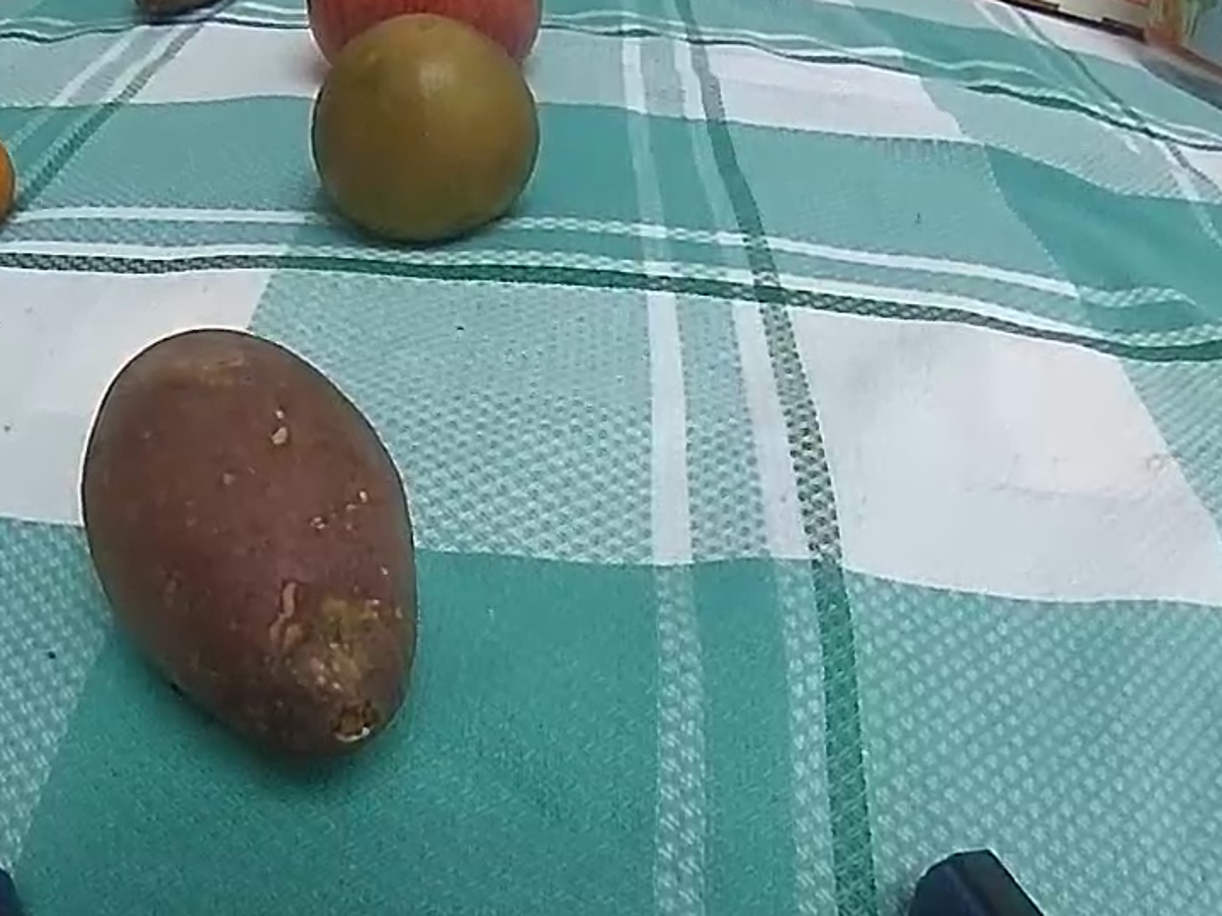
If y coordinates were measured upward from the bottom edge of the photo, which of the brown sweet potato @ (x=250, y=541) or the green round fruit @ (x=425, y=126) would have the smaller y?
the brown sweet potato
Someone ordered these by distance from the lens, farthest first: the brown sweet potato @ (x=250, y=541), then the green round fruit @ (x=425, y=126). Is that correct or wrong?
wrong
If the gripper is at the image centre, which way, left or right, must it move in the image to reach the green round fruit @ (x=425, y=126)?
left
